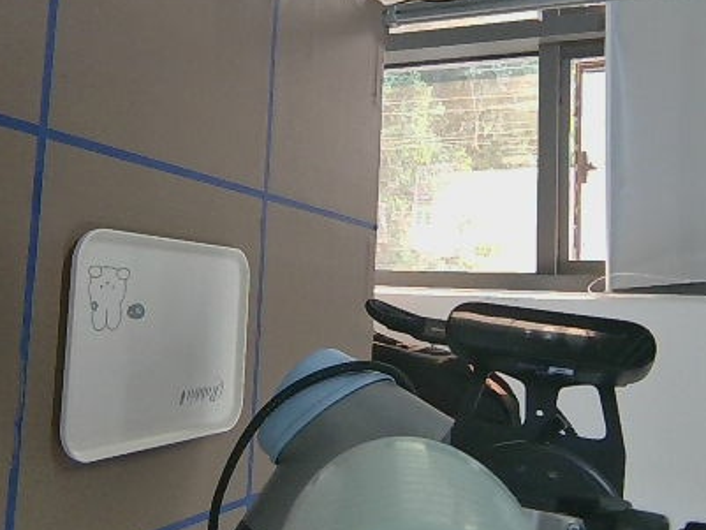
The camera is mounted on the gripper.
So is the point at (x=627, y=171) further from the camera than 200 cm, would you say? Yep.
Quick one: the point at (x=661, y=215) or the point at (x=539, y=495), which is farther out from the camera? Reply in plain English. Between the point at (x=539, y=495) and the point at (x=661, y=215), the one lying at greater depth is the point at (x=661, y=215).
what is distance of the point at (x=189, y=442) to the camera
Reply in plain English. The camera is separated from the point at (x=189, y=442) by 94.3 cm.
In this image, which is closer: the point at (x=351, y=520) or the point at (x=636, y=286)? Reply in plain English. In the comparison between the point at (x=351, y=520) and the point at (x=636, y=286), the closer to the camera is the point at (x=351, y=520).
